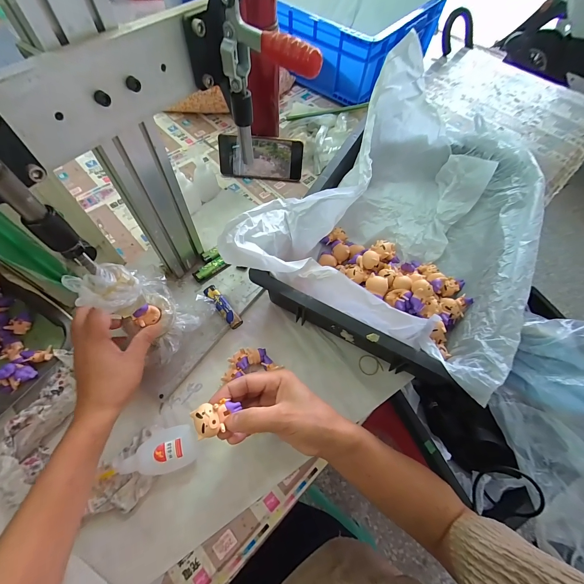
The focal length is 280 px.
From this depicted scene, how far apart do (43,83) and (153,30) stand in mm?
99

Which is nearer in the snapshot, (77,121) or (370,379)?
(77,121)

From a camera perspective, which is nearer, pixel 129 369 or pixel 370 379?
pixel 129 369

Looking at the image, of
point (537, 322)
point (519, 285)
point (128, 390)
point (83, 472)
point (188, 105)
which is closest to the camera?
point (83, 472)

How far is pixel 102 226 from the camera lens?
0.505m

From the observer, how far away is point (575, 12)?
5.386 ft

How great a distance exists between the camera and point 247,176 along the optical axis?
1.910ft

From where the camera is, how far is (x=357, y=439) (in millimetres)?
290

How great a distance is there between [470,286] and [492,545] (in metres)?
0.318

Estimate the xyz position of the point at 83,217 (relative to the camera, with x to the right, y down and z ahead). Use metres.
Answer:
(-0.276, -0.099, 0.372)

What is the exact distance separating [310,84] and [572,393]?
890 millimetres

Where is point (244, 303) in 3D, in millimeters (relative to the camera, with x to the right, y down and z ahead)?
(-75, 18, 439)

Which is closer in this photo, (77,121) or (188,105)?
(77,121)

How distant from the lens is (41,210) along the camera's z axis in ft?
0.645

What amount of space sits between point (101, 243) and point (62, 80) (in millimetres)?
255

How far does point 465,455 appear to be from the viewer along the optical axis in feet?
1.693

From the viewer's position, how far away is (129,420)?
14.09 inches

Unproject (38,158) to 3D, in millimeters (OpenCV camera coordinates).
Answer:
(-190, -100, 210)

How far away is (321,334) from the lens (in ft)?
1.395

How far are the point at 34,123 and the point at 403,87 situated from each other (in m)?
0.524

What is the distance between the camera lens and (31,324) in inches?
15.49

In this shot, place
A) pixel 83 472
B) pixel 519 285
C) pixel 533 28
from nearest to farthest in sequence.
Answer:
pixel 83 472 < pixel 519 285 < pixel 533 28

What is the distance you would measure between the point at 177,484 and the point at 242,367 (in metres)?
0.150
